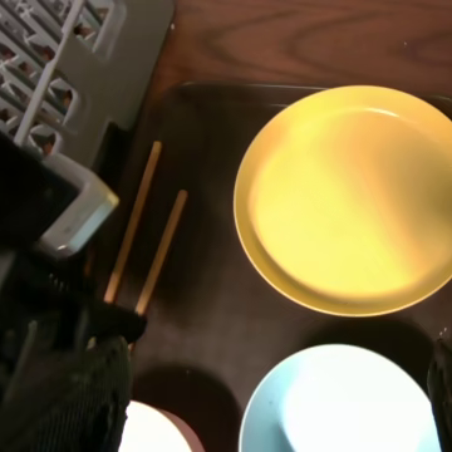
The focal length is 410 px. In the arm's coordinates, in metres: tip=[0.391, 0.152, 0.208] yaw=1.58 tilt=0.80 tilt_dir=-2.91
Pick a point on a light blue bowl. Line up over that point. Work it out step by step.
Light blue bowl: pixel (338, 401)
Where the gripper would land: (339, 372)
Offset right in the image ≈ -0.002 m
Offset up in the image ≈ -0.019 m
Image right, in the arm's axes = (cos(yaw), sin(yaw)) = (cos(1.58), sin(1.58)) = (-0.009, 1.000)
Image up, in the arm's axes = (-sin(yaw), cos(yaw)) = (-1.000, -0.009)
Move = offset right × image right + offset up × image up = -0.002 × (-0.009, 1.000) + (-0.019) × (-1.000, -0.009) = (0.019, -0.002) m
Goal = tip + move = (0.391, 0.152) + (0.019, -0.002) = (0.410, 0.150) m
Length of the move = √(0.019² + (-0.002)²) = 0.019 m
Already lined up (within 0.02 m)? 0.019 < 0.02, so yes
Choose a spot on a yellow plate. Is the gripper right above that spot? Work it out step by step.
Yellow plate: pixel (360, 192)
Where the gripper would land: (339, 372)
Offset right in the image ≈ 0.022 m
Offset up in the image ≈ 0.134 m
Image right, in the arm's axes = (cos(yaw), sin(yaw)) = (cos(1.58), sin(1.58)) = (-0.009, 1.000)
Image up, in the arm's axes = (-sin(yaw), cos(yaw)) = (-1.000, -0.009)
Move = offset right × image right + offset up × image up = 0.022 × (-0.009, 1.000) + 0.134 × (-1.000, -0.009) = (-0.134, 0.021) m
Goal = tip + move = (0.391, 0.152) + (-0.134, 0.021) = (0.257, 0.173) m
Length of the move = √((-0.134)² + 0.021²) = 0.136 m
Lined up (within 0.02 m)? 0.136 ≥ 0.02, so no
